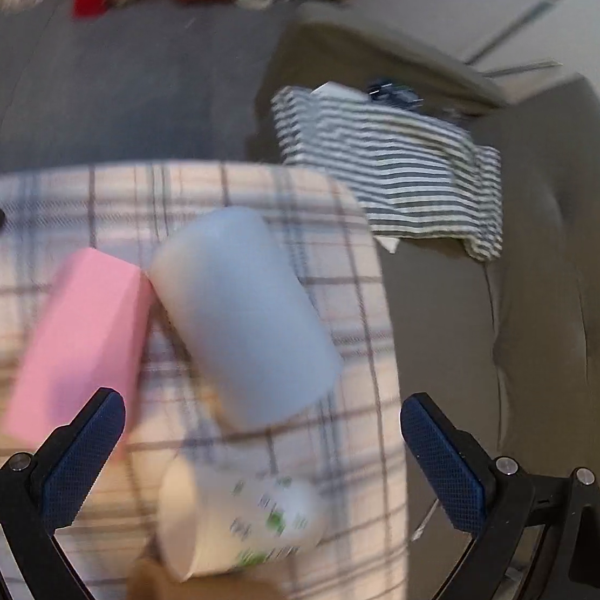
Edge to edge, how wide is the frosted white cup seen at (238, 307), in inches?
2.5
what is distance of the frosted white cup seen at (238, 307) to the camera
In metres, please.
0.146
